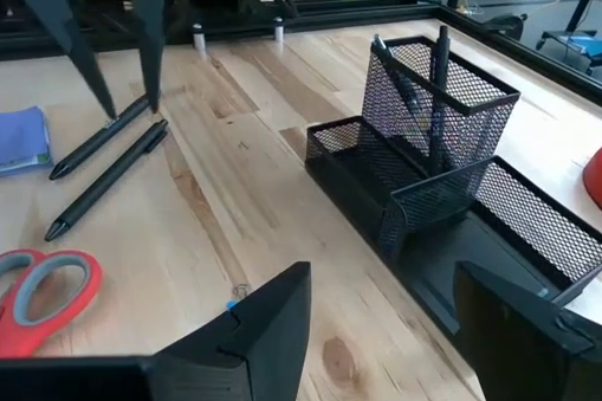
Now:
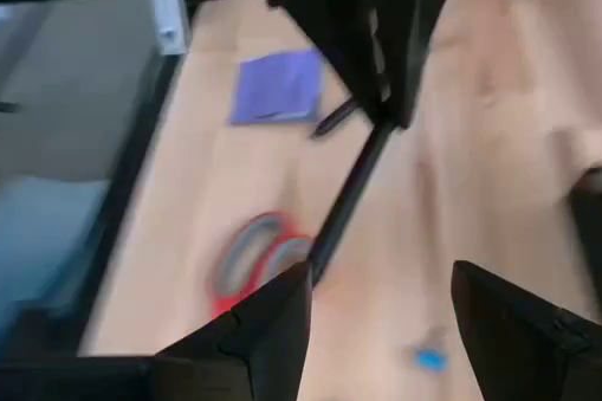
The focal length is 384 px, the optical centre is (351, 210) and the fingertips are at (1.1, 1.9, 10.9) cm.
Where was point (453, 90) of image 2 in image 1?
[195, 118]
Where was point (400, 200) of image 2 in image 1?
[168, 205]
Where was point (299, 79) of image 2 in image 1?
[21, 133]
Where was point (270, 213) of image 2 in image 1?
[13, 250]
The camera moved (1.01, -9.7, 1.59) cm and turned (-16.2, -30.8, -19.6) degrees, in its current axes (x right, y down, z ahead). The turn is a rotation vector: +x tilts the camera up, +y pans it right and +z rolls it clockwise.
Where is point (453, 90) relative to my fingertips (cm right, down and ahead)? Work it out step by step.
Match in image 1: (195, 118)
Lens distortion: small
Without the rotation = (195, 118) rotated by (16.2, 30.8, 19.6) degrees = (465, -18)
Shift in y = -18 - 90 = -108 px
Pixels from centre = -18 - 210 = -228 px
Depth = (focal length × move down - pixels from centre × move ahead) / shift = (384 × (-9.7) - (-228) × 1.59) / (-108) = (-3724.8 - (-362.52)) / (-108) = -3362.28 / (-108) = 31.1 cm
Right of the camera = (x - centre x) × depth / focal length = (453 - 351) × 31.1 / 384 = 8.3 cm
Down from the camera = (y - centre y) × depth / focal length = (90 - 210) × 31.1 / 384 = -9.7 cm
Offset = (right, down, depth) - fingertips = (8.3, -9.7, 31.1) - (1.1, 1.9, 10.9) = (7.2, -11.6, 20.2) cm
If I closed now, would that point be between the fingertips? no
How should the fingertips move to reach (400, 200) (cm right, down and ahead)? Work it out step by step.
Match in image 1: (168, 205)
Lens distortion: small
Without the rotation = (168, 205) rotated by (16.2, 30.8, 19.6) degrees = (411, 73)
Shift in y = 73 - 200 = -127 px
Pixels from centre = 73 - 210 = -137 px
Depth = (focal length × move down - pixels from centre × move ahead) / shift = (384 × (-9.7) - (-137) × 1.59) / (-127) = (-3724.8 - (-217.83)) / (-127) = -3506.97 / (-127) = 27.6 cm
Right of the camera = (x - centre x) × depth / focal length = (400 - 351) × 27.6 / 384 = 3.5 cm
Down from the camera = (y - centre y) × depth / focal length = (200 - 210) × 27.6 / 384 = -0.7 cm
Offset = (right, down, depth) - fingertips = (3.5, -0.7, 27.6) - (1.1, 1.9, 10.9) = (2.4, -2.6, 16.7) cm
If I closed now, would that point be between the fingertips? no
